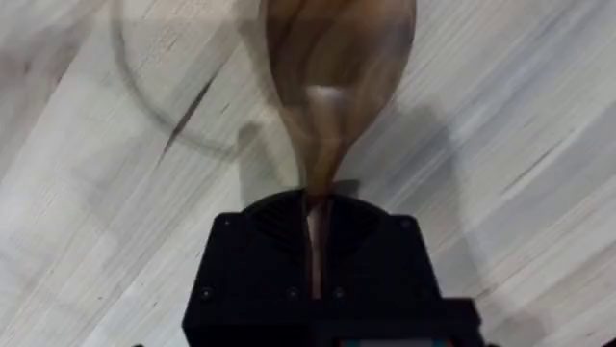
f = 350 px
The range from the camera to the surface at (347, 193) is 0.21 m.
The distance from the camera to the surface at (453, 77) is 0.18 m.
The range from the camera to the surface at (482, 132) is 0.20 m.
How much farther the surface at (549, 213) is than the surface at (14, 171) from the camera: 0.03 m.
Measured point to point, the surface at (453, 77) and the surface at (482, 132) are 0.04 m apart.
